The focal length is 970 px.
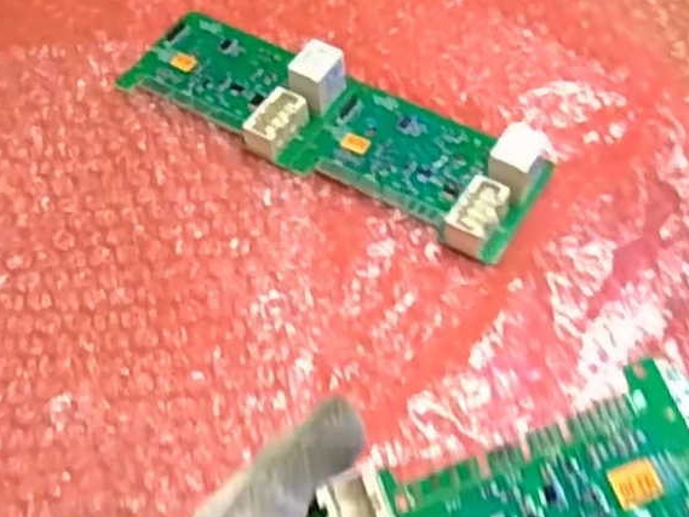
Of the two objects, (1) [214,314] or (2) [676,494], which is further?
(1) [214,314]

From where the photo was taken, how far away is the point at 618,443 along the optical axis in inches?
9.56

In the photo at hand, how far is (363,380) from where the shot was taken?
0.362m

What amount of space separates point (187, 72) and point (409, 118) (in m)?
0.109

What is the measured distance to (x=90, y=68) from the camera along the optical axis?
0.462 m

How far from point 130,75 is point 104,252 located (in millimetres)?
100

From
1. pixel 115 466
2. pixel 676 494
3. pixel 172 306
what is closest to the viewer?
pixel 676 494

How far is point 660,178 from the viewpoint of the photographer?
38.2 centimetres

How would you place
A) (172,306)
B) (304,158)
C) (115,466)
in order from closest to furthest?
1. (115,466)
2. (172,306)
3. (304,158)

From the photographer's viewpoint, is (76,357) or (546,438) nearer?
(546,438)

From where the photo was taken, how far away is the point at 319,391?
14.15 inches

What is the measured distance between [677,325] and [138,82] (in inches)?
10.36

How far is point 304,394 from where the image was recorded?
358 millimetres

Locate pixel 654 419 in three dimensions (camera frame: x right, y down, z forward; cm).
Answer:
(7.8, 4.0, 24.3)

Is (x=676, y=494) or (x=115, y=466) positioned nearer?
(x=676, y=494)

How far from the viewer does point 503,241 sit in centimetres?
39.0

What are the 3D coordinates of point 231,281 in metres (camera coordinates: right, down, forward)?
(-0.045, 0.009, 0.386)

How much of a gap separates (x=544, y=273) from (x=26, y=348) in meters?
0.201

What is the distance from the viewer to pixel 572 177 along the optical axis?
0.409m

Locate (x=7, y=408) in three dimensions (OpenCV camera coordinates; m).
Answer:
(-0.125, 0.056, 0.363)

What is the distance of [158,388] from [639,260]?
189 mm

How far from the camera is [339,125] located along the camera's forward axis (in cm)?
43.0

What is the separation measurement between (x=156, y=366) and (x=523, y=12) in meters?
0.239
